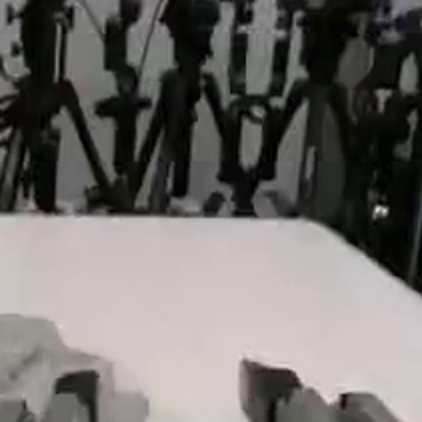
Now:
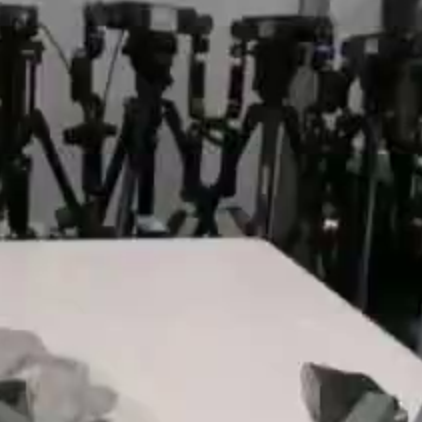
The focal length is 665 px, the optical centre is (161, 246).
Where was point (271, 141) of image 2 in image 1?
[316, 121]
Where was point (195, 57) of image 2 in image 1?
[237, 27]
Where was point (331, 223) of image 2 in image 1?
[381, 209]
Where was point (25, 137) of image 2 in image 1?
[53, 107]
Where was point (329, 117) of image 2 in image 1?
[380, 96]
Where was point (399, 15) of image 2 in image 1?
out of view
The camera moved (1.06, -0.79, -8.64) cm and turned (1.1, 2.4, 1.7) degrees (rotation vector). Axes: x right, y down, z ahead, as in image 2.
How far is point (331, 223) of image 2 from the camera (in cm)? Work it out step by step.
Same point in image 1: (381, 209)
Lens distortion: small
With the camera's turn undone = (381, 209) rotated by (-1.1, -2.4, -1.7) degrees = (349, 216)
Shift in x = 349 - 331 = 18 px
Pixels from centre = 349 - 161 = 188 px
Depth = (focal length * move right - pixels from centre * move ahead) / shift = (665 * 1.06 - 188 * (-8.64)) / 18 = (704.9 - (-1624.32)) / 18 = 2329.22 / 18 = 129.4 cm
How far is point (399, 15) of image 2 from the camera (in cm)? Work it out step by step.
Same point in image 1: out of view, so can't triangulate
Depth ≈ 180.0 cm
